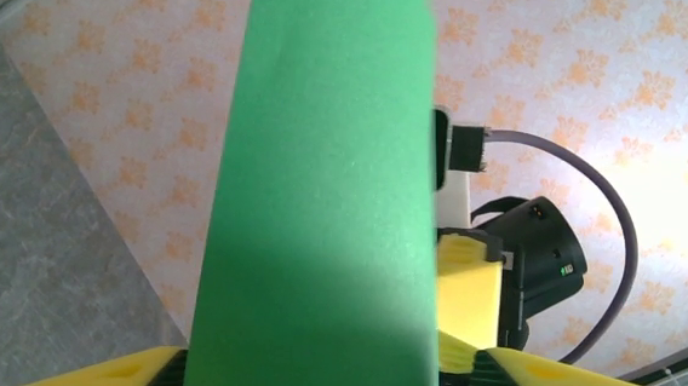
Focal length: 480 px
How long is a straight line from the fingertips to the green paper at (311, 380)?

1.5cm

